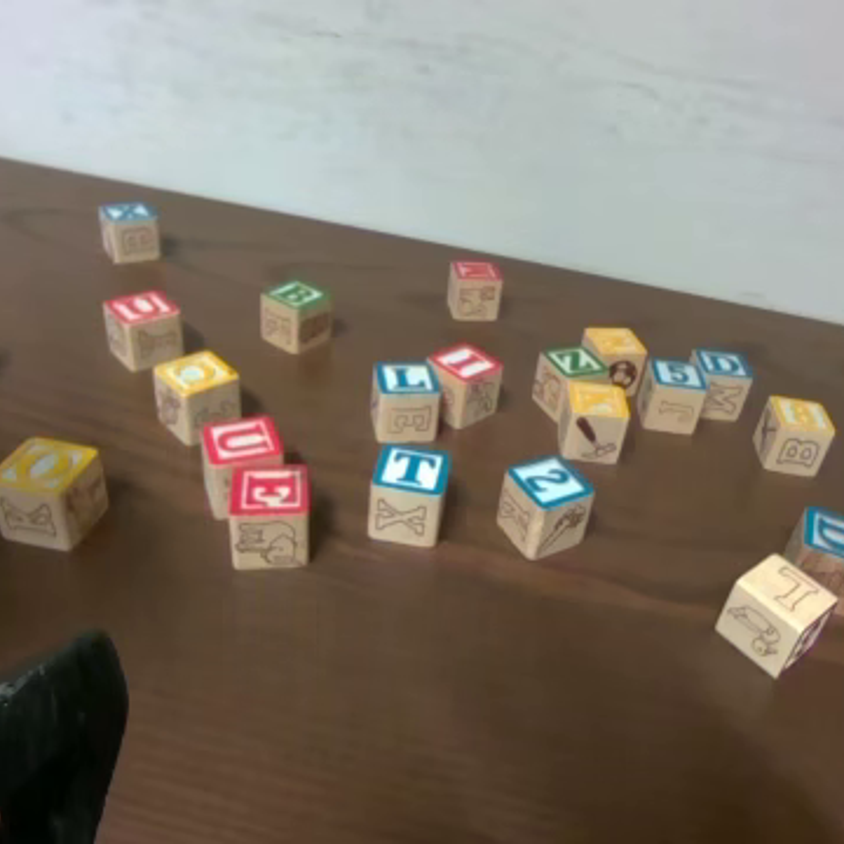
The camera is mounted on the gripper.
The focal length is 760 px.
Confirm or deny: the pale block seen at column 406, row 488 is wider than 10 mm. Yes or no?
Yes

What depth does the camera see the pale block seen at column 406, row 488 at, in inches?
~12.2 in

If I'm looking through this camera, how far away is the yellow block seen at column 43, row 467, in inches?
~11.4 in

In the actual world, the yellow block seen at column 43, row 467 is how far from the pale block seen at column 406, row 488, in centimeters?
~13.9 cm

